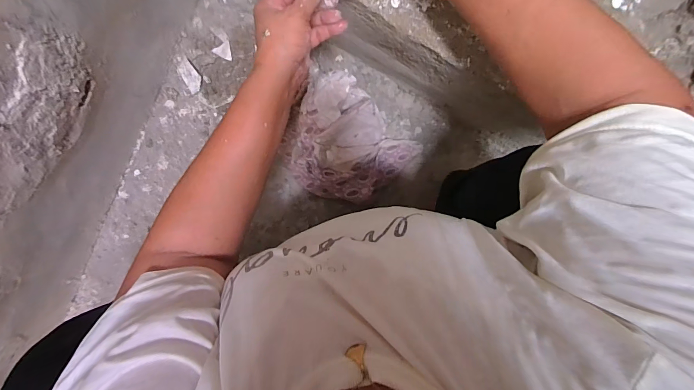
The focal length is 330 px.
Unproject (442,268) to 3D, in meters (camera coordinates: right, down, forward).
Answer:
(0.073, 0.057, 0.255)

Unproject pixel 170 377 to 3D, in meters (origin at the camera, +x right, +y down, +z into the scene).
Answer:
(-0.113, 0.117, 0.213)

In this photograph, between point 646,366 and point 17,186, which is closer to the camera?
point 646,366

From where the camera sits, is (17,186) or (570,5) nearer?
(570,5)

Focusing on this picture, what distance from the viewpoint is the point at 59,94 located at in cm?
36.4

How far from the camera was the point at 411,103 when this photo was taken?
0.612 meters

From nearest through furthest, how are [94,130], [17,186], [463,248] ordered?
1. [463,248]
2. [17,186]
3. [94,130]

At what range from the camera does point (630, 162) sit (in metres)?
0.217

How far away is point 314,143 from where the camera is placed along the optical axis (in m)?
0.547

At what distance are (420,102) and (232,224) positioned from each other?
41.9cm

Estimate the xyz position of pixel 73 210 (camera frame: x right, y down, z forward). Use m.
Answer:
(-0.408, 0.024, 0.498)

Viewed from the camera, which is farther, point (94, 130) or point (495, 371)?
point (94, 130)

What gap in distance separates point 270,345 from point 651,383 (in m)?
0.201

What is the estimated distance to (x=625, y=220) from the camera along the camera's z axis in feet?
0.655

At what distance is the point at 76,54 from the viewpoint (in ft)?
1.188

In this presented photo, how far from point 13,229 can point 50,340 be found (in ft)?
0.554

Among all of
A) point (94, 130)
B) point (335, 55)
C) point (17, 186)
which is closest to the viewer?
point (17, 186)

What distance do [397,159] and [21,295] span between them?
0.608 meters

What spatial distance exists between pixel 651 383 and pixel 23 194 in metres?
0.571

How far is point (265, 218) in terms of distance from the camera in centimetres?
63.0

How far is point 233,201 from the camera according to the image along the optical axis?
334 millimetres

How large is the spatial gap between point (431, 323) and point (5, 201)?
46.0 centimetres

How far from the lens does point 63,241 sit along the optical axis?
0.509 meters
